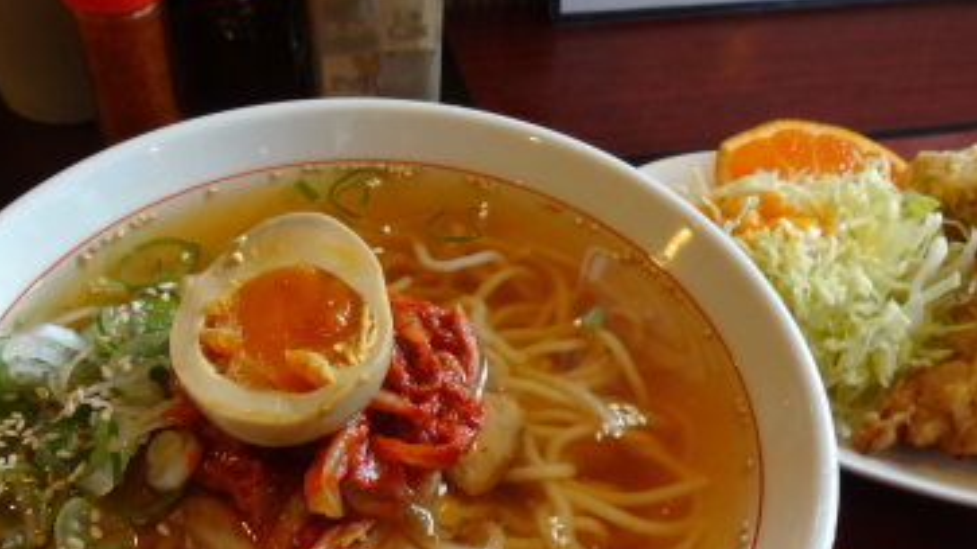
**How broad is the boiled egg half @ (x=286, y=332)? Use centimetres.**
Somewhere near 4.4 centimetres.

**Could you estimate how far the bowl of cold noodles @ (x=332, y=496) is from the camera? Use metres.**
The camera is 0.230 metres from the bowl of cold noodles @ (x=332, y=496).

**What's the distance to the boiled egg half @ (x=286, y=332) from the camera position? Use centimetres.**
The camera is 23.4 centimetres from the boiled egg half @ (x=286, y=332).

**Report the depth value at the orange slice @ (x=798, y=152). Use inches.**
Roughly 14.2 inches from the viewpoint.

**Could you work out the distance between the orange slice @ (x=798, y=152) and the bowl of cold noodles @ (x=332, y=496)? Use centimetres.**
Close to 21.2 centimetres.

